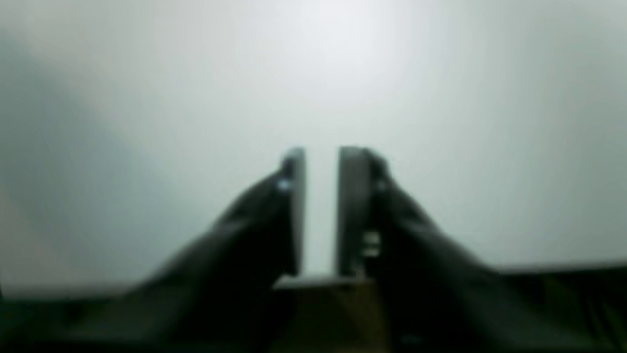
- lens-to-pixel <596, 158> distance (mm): 156
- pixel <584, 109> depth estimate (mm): 159
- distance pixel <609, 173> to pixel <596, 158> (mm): 10
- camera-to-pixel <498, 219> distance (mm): 167
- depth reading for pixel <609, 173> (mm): 153
